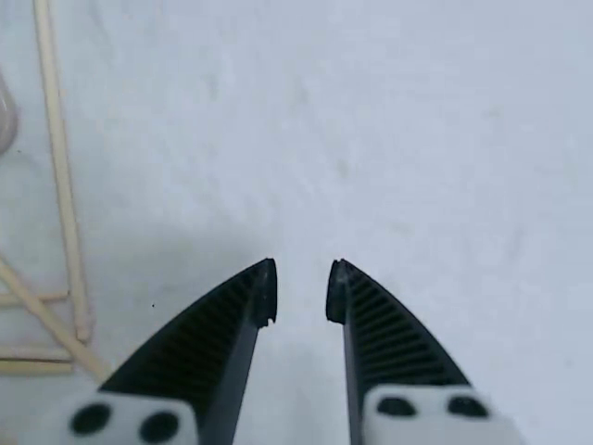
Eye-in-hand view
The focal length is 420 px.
What's the z-distance of the spot at pixel [180, 144] from the camera? Roughly is fine.
The distance between the lens and the spot at pixel [180, 144] is 184 millimeters.

What's the z-distance of the chopstick at [58, 167] from the camera? Roughly is fine.
The distance between the lens and the chopstick at [58, 167] is 188 millimeters.

What's the z-distance of the spot at pixel [356, 251] from the camera? Roughly is fine.
The distance between the lens and the spot at pixel [356, 251] is 177 millimeters.

What's the z-distance of the spot at pixel [230, 28] from the camera? Roughly is fine.
The distance between the lens and the spot at pixel [230, 28] is 181 millimeters.

